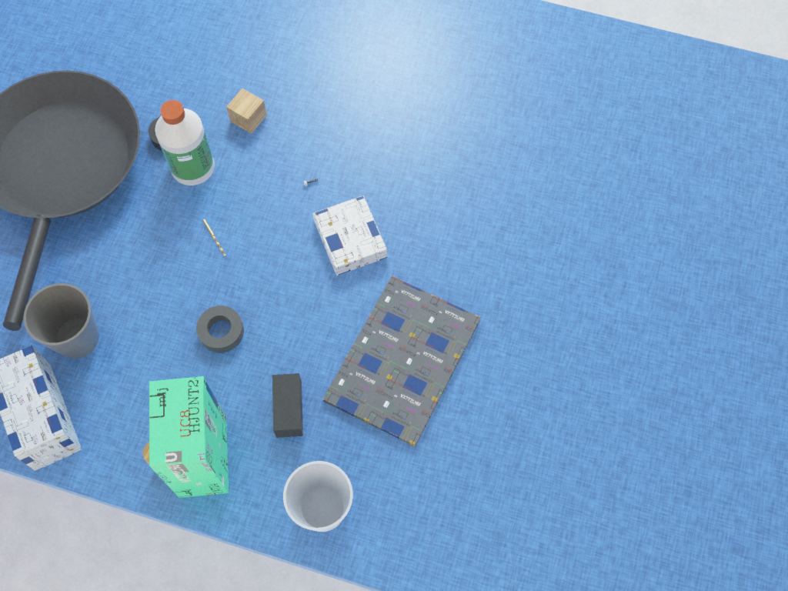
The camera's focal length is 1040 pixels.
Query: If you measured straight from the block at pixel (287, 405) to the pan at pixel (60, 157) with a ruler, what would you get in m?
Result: 0.51
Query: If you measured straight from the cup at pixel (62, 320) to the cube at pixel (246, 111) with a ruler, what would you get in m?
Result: 0.39
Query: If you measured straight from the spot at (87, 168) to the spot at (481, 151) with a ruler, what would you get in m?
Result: 0.56
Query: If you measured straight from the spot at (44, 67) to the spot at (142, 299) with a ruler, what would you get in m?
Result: 0.42
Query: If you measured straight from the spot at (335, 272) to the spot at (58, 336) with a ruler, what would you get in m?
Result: 0.38
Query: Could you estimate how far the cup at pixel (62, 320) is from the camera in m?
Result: 1.38
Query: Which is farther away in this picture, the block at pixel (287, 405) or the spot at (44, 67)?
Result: spot at (44, 67)
